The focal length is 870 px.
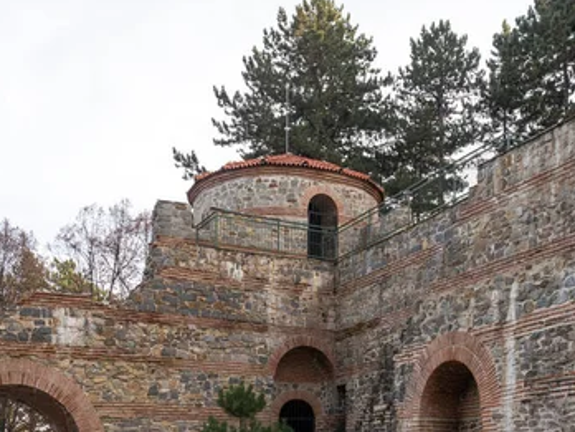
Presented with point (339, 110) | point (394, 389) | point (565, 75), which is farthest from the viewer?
point (339, 110)

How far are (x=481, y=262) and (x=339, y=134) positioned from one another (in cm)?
1960

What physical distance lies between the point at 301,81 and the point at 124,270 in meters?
9.95

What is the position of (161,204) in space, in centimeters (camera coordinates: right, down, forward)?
(-274, -25, 1905)

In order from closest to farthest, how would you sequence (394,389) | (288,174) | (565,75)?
(394,389) → (288,174) → (565,75)

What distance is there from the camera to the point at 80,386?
1597cm

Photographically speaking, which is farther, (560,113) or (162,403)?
(560,113)

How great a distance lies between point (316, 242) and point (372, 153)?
12.8 m

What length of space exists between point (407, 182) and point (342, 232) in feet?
39.6

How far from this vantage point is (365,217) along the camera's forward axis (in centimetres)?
2032

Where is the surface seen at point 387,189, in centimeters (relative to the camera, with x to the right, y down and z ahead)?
(366, -96, 3199)

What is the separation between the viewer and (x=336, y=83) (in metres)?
33.7

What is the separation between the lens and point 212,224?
19659 millimetres

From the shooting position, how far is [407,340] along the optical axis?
1600 centimetres

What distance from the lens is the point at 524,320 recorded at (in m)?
13.0

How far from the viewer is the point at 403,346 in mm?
16078

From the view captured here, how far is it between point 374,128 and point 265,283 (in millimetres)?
15833

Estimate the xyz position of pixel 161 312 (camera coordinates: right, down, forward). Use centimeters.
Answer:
(-248, 188, 1712)

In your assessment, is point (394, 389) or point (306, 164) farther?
point (306, 164)

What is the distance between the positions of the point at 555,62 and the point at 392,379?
14.1m

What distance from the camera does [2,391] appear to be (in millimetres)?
16114

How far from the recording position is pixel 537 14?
2759cm
